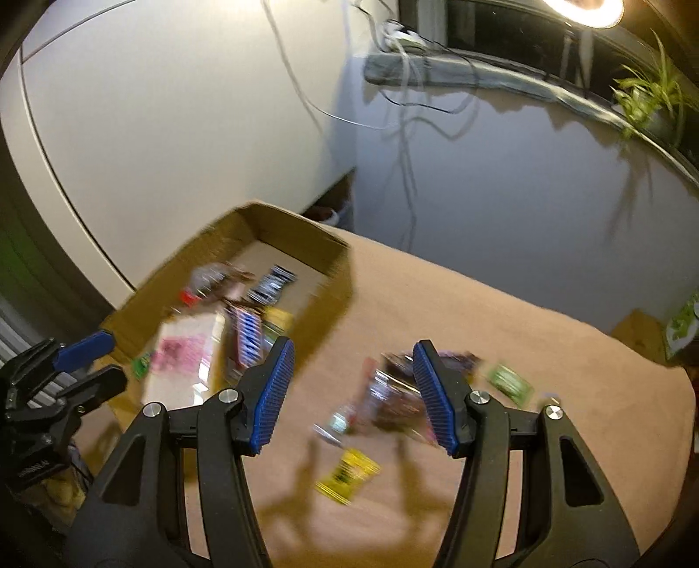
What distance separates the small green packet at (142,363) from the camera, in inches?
8.8 inches

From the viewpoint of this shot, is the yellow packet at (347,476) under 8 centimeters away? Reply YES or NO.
NO

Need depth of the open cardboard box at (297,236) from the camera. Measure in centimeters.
28.8 centimeters

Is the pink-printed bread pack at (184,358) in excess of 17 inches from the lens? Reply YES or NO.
NO

